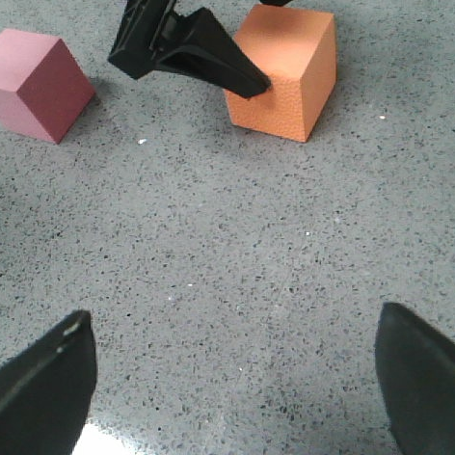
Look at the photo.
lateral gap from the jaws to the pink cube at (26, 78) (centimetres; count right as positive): -15
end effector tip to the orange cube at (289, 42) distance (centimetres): 24
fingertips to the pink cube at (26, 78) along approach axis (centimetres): 26
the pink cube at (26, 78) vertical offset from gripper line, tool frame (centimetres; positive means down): -4
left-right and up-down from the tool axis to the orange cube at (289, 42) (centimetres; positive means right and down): (3, -7)
